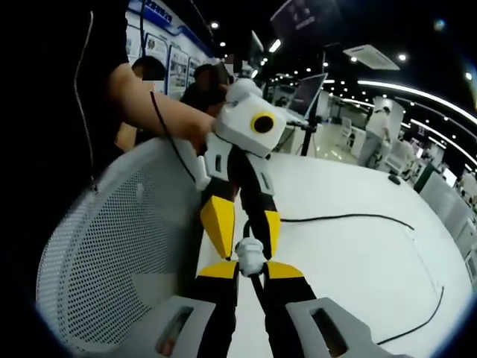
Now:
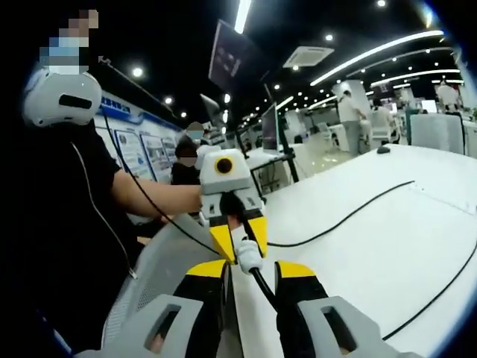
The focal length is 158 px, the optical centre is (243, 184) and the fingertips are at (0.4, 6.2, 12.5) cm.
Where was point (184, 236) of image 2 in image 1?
[175, 157]
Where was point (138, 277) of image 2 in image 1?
[100, 191]
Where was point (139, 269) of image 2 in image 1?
[105, 181]
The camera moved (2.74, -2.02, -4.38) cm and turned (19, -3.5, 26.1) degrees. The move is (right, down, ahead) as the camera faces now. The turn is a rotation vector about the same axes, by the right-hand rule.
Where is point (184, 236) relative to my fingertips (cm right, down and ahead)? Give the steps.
Match in image 1: (175, 157)
Lens distortion: small
Without the rotation = (175, 157) rotated by (-19, 3.5, -26.1) degrees = (191, 239)
Shift in x = 191 - 184 = 7 px, too small to triangulate
Depth by eye ≈ 32.6 cm
Right of the camera ≈ -13.5 cm
Down from the camera ≈ 11.8 cm
Offset = (right, down, depth) - fingertips = (-13.5, 11.8, 32.6) - (0.4, 6.2, 12.5) = (-13.9, 5.6, 20.1) cm
Would closing now pinch that exact spot? no
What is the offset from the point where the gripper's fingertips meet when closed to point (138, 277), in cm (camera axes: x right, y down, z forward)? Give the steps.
Match in image 1: (100, 191)
Lens distortion: too large to triangulate
Depth by eye ≈ 17.0 cm
Right of the camera ≈ -16.2 cm
Down from the camera ≈ 14.3 cm
Offset = (right, down, depth) - fingertips = (-16.2, 14.3, 17.0) - (0.4, 6.2, 12.5) = (-16.6, 8.1, 4.5) cm
Would closing now pinch that exact spot? no
